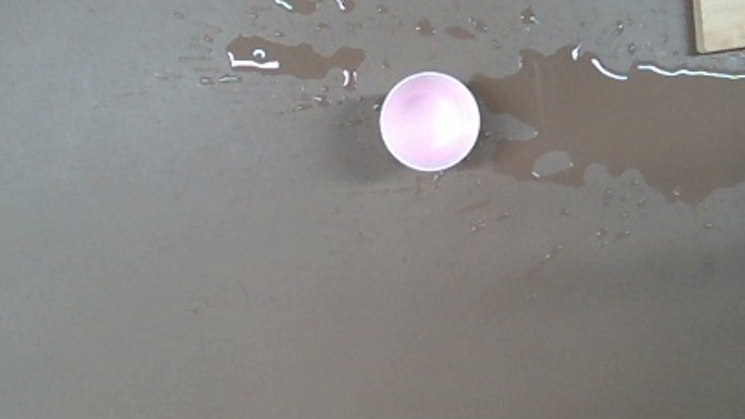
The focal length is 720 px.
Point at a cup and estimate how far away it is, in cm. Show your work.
Pixel: (429, 122)
Edges: (395, 86), (465, 157)
Apparent size = √((465 − 395)² + (157 − 86)²) = 100 px
Actual size ≈ 7.8 cm
Distance = focal length × actual size / apparent size = 720 × 7.8 / 100 = 56.2 cm
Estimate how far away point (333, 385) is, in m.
0.678
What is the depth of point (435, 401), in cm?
68.0
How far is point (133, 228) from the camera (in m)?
0.654
